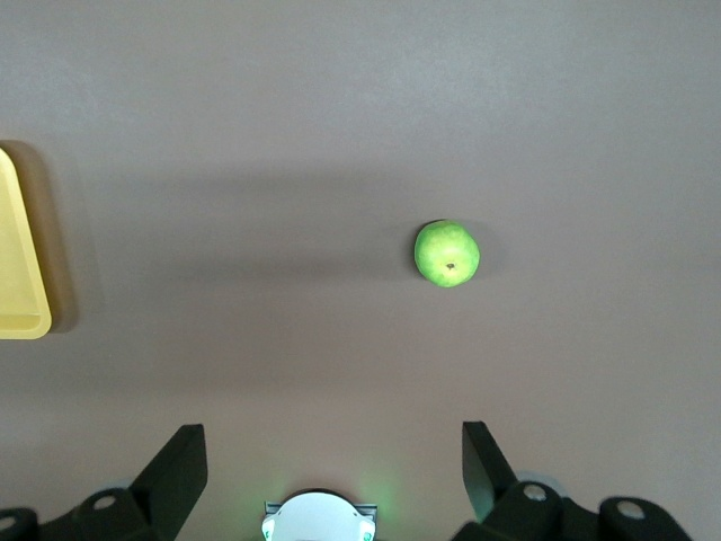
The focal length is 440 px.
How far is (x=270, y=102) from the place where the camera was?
51.8cm

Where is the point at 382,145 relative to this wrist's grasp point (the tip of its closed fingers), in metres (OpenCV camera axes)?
(0.035, -0.214, 0.369)

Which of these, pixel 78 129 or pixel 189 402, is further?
pixel 189 402

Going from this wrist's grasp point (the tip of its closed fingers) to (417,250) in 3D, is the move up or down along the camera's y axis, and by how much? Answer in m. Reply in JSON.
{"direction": "up", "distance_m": 0.086}

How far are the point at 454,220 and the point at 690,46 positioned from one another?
0.323m

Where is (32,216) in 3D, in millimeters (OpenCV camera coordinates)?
(-435, -73, 567)

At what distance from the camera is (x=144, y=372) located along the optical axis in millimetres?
643

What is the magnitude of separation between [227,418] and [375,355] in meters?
0.254

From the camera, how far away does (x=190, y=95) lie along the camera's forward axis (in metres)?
0.516

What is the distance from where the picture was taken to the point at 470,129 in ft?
1.721

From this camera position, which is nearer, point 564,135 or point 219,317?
point 564,135

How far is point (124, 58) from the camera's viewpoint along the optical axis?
0.504m

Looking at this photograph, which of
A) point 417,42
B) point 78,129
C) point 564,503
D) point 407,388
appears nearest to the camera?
point 564,503

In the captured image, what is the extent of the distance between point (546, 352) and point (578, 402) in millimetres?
105

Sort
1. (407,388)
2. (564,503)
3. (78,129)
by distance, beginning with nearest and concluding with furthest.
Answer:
(564,503) < (78,129) < (407,388)

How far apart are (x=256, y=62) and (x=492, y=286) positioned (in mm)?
409

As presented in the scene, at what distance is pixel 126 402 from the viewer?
2.168ft

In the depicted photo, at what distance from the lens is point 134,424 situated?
2.211ft

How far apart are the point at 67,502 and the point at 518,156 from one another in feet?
2.928

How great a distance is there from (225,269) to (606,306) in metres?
0.523

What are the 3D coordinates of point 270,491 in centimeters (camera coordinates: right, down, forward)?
(-15.2, 36.2, 71.4)

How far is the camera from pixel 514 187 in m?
0.547

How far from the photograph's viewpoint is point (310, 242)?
22.60 inches

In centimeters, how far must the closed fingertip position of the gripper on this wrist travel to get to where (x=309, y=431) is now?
54.7

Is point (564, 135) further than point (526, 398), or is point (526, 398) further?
point (526, 398)

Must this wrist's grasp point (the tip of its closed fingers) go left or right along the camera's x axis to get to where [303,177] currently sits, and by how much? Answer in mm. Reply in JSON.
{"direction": "left", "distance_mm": 64}

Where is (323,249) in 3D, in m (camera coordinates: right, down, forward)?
(-0.052, -0.030, 0.577)
